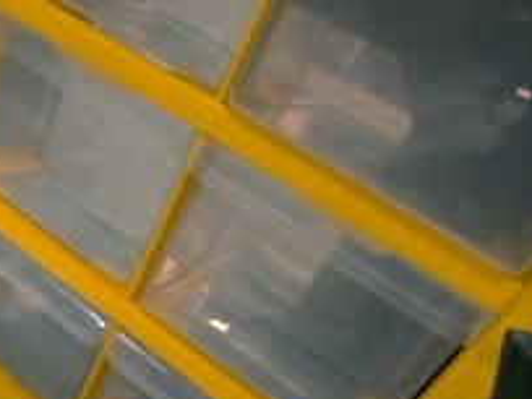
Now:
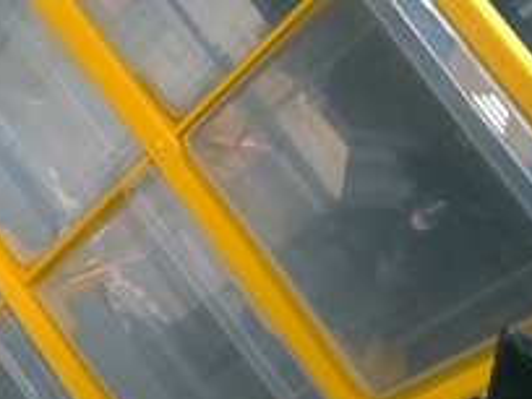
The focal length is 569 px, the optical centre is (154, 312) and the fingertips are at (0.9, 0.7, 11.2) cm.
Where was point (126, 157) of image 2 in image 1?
[183, 143]
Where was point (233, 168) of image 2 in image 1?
[296, 125]
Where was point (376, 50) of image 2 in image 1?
out of view
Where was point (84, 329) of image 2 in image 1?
[199, 327]
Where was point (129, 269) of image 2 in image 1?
[224, 270]
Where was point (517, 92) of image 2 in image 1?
out of view
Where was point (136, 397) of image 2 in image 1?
[273, 375]
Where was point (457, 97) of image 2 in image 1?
out of view
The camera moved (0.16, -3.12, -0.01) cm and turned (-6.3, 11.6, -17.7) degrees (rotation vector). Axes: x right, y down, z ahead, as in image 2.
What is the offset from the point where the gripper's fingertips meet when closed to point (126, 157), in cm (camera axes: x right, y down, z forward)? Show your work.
Same point in image 1: (183, 143)
Lens distortion: small
Corrected for the turn = (183, 143) rotated by (6.3, -11.6, 17.7) degrees = (130, 73)
Disparity in y = 73 - 157 = -84 px
Pixels from centre = 73 - 312 = -239 px
Depth = (focal length * move down - pixels from centre * move ahead) / disparity = (569 * (-3.12) - (-239) * (-0.01)) / (-84) = (-1775.28 - 2.39) / (-84) = -1777.67 / (-84) = 21.2 cm
Right of the camera = (x - centre x) * depth / focal length = (126 - 154) * 21.2 / 569 = -1.0 cm
Down from the camera = (y - centre y) * depth / focal length = (157 - 312) * 21.2 / 569 = -5.8 cm
From the fingertips = (right, down, depth) - fingertips = (-1.0, -5.8, 21.2) - (0.9, 0.7, 11.2) = (-1.9, -6.5, 10.0) cm
Would closing now pinch that exact spot? no
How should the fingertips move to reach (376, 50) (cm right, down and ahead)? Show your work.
Same point in image 1: out of view, so can't triangulate
Estimated depth ~ 16.8 cm
Right of the camera = (x - centre x) * depth / focal length = (376 - 154) * 16.8 / 569 = 6.6 cm
Down from the camera = (y - centre y) * depth / focal length = (50 - 312) * 16.8 / 569 = -7.7 cm
From the fingertips = (right, down, depth) - fingertips = (6.6, -7.7, 16.8) - (0.9, 0.7, 11.2) = (5.7, -8.4, 5.6) cm
Would closing now pinch that exact spot? no
